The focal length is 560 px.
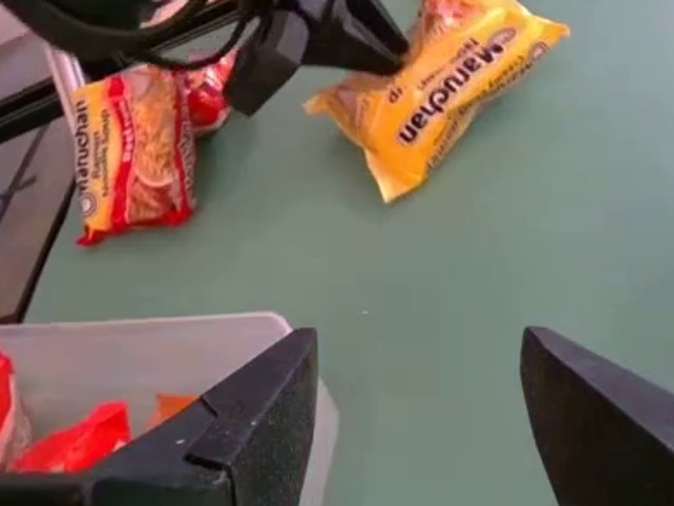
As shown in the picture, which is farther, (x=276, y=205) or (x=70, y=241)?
(x=70, y=241)

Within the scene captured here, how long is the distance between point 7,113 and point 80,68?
194 mm

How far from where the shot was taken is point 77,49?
268mm

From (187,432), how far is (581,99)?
0.342 metres

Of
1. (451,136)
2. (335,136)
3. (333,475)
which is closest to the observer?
(333,475)

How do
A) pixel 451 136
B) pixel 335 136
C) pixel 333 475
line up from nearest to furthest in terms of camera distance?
pixel 333 475
pixel 451 136
pixel 335 136

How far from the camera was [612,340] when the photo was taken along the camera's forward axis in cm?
24.0

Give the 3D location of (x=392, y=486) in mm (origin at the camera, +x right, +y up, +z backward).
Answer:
(24, -102, -244)

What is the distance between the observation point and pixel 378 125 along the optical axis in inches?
13.83

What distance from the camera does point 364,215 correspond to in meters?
0.361

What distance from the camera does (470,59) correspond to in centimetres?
33.5

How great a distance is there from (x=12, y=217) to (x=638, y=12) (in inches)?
120.77

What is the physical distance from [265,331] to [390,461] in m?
0.081

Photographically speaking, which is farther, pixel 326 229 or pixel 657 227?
pixel 326 229

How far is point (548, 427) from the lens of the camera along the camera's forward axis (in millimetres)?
92

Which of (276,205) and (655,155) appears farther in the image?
(276,205)

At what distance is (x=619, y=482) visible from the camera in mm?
72

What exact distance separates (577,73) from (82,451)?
1.131 feet

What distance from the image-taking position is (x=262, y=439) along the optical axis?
0.068 metres

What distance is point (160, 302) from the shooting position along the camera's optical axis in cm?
39.6

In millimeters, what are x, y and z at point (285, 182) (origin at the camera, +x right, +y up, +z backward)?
(-37, 51, -421)

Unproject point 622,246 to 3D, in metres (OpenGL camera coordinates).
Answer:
(0.139, 0.003, -0.266)

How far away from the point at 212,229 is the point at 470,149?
0.193 metres
